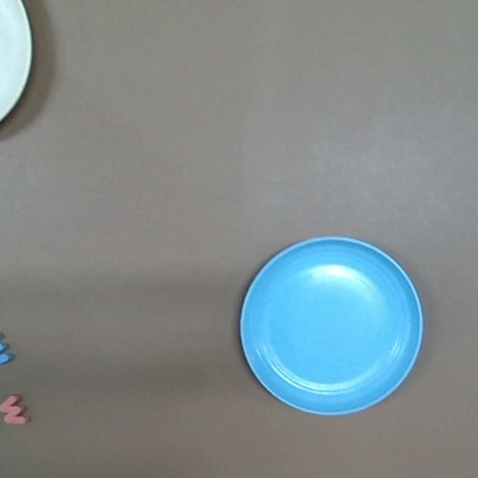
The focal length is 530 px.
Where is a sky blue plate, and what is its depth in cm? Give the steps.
Position in the image: (331, 313)
Opposite edges: (241, 326), (422, 326)
Span in the image = 422 - 241 = 181 px
Physical span: about 19.8 cm
Distance from the camera = focal length * physical span / span in the image = 530 * 19.8 / 181 = 58.0 cm
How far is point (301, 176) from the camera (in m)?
0.572
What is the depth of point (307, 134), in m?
0.563
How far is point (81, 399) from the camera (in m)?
0.623
